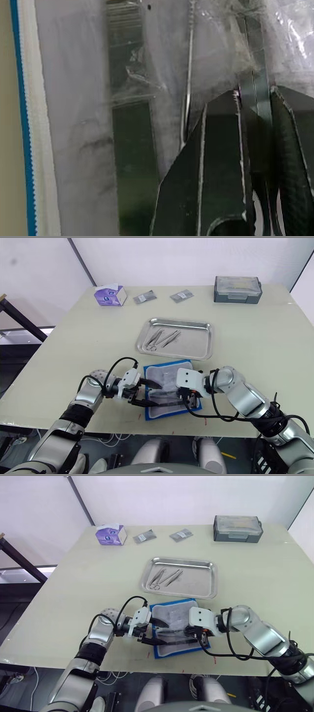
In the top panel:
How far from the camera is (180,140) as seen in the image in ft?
0.33

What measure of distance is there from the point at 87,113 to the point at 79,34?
24 millimetres

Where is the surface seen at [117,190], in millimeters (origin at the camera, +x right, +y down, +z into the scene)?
(-9, 18, 101)

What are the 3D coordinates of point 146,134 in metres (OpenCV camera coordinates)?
(-0.003, 0.004, 0.103)

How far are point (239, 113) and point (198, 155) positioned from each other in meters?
0.02

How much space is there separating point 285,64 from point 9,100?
78 mm

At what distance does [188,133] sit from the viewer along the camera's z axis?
0.10 m

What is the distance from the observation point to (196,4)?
10.9 centimetres

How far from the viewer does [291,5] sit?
0.350ft

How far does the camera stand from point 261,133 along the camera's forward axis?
96 millimetres

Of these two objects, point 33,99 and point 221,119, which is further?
point 33,99

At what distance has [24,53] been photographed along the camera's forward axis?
113 mm

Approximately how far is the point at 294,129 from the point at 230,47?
1.56 inches

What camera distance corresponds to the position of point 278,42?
0.10 meters

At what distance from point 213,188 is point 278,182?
0.097 feet

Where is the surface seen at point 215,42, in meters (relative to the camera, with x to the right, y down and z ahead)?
(0.017, -0.022, 0.106)

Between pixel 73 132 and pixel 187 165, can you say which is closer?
pixel 187 165

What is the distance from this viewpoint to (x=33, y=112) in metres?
0.11

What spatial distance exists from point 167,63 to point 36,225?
2.10 inches

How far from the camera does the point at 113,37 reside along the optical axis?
4.33 inches

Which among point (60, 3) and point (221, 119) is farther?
point (60, 3)
